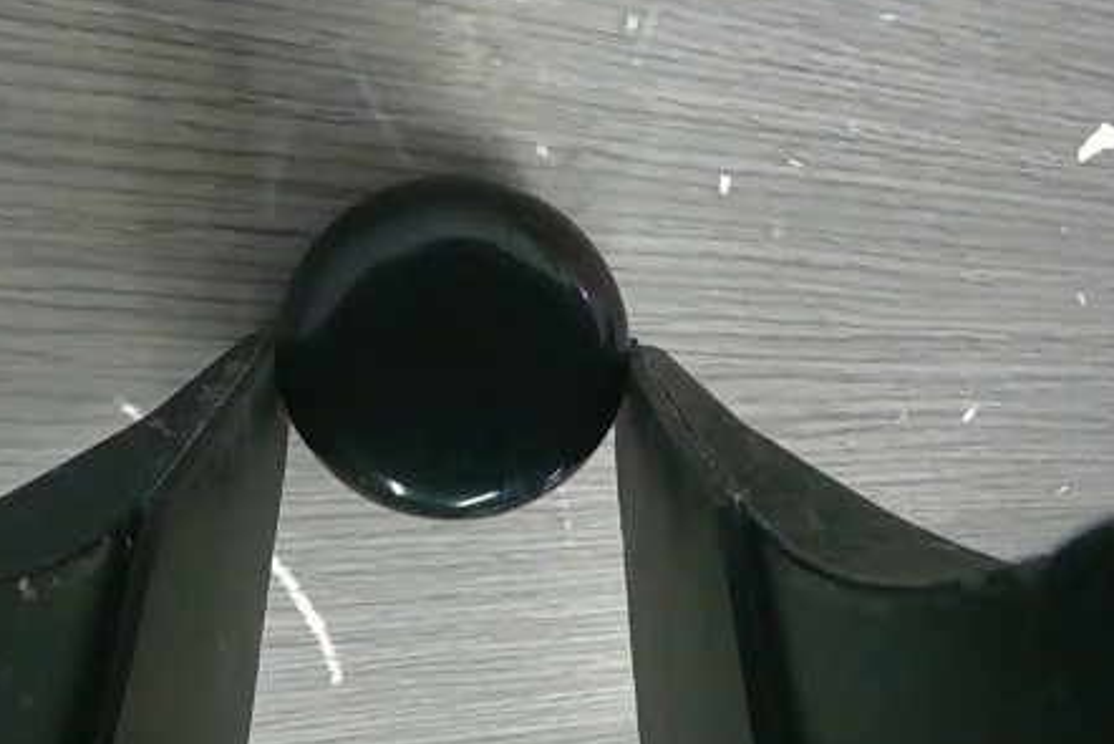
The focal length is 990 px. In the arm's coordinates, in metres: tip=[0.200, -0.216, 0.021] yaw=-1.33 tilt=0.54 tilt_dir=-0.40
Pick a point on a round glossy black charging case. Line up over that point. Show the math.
Round glossy black charging case: pixel (452, 344)
Spot straight below the gripper: (441, 365)
Error right in the picture ≈ -0.003 m
Error up in the picture ≈ 0.013 m
Picture right, in the arm's axes = (cos(yaw), sin(yaw)) = (cos(-1.33), sin(-1.33)) = (0.238, -0.971)
Picture up, in the arm's axes = (-sin(yaw), cos(yaw)) = (0.971, 0.238)
Move = error right · picture right + error up · picture up = -0.003 · (0.238, -0.971) + 0.013 · (0.971, 0.238) = (0.012, 0.006) m
New position = tip + move = (0.200, -0.216) + (0.012, 0.006) = (0.212, -0.210) m
Distance to move = √(0.012² + 0.006²) = 0.013 m
Lined up before moving (within 0.02 m)? 0.013 < 0.02, so yes
